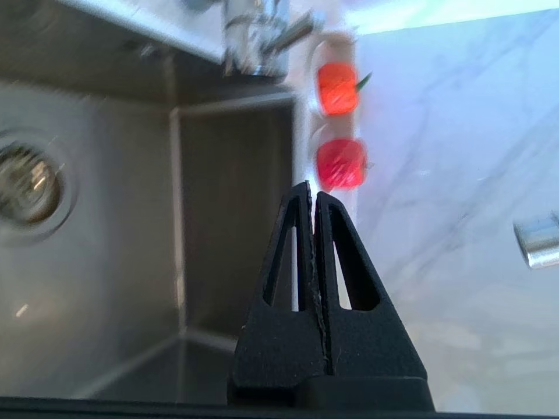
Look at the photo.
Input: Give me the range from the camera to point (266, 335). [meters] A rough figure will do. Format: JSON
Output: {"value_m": 0.08}
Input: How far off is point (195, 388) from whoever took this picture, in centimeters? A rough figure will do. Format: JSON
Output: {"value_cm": 52}
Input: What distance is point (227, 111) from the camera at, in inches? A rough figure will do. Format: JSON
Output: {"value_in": 22}
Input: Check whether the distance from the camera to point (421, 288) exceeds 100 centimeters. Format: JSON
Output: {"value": false}
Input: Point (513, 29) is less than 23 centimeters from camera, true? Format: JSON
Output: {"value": false}
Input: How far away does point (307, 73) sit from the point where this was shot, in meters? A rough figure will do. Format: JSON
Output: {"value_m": 0.55}
